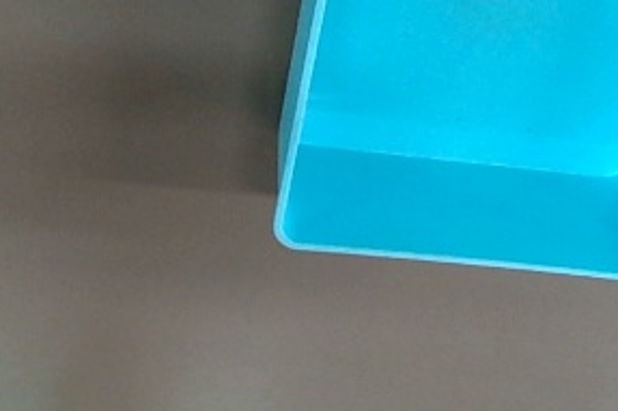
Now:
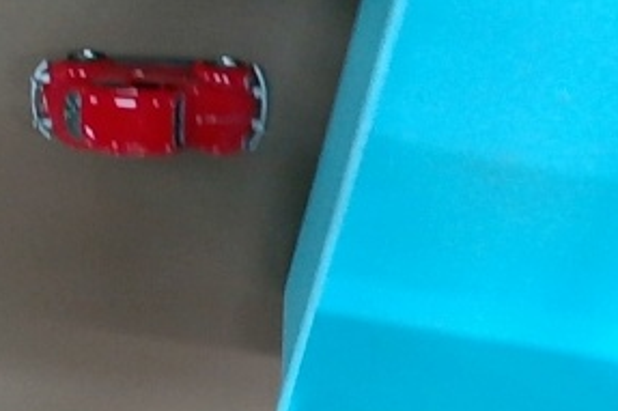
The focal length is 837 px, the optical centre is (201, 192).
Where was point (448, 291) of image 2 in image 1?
[436, 120]
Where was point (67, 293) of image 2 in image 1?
[84, 155]
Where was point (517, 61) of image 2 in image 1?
out of view
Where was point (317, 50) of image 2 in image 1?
out of view
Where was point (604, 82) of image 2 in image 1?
out of view
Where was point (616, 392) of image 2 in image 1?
[599, 200]
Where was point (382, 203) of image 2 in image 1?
[365, 39]
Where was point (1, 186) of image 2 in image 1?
[12, 56]
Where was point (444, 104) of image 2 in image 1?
out of view
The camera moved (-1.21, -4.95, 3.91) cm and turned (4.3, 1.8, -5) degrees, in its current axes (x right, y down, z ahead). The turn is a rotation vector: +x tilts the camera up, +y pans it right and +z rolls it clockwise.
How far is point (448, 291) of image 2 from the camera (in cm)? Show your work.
In image 1: (436, 120)
Lens distortion: small
Corrected for the turn = (436, 120) rotated by (-4.3, -1.8, 5) degrees = (410, 203)
Disparity in y = 203 − 291 = -88 px
Pixels from centre = 203 − 192 = 11 px
Depth = (focal length × move down − pixels from centre × move ahead) ÷ disparity = (837 × (-4.95) − 11 × 3.91) ÷ (-88) = (-4143.15 − 43.01) ÷ (-88) = -4186.16 ÷ (-88) = 47.6 cm
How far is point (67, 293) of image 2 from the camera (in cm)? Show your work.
In image 1: (84, 155)
Lens distortion: small
Corrected for the turn = (84, 155) rotated by (-4.3, -1.8, 5) degrees = (58, 206)
Disparity in y = 206 − 293 = -87 px
Pixels from centre = 206 − 192 = 14 px
Depth = (focal length × move down − pixels from centre × move ahead) ÷ disparity = (837 × (-4.95) − 14 × 3.91) ÷ (-87) = (-4143.15 − 54.74) ÷ (-87) = -4197.89 ÷ (-87) = 48.3 cm
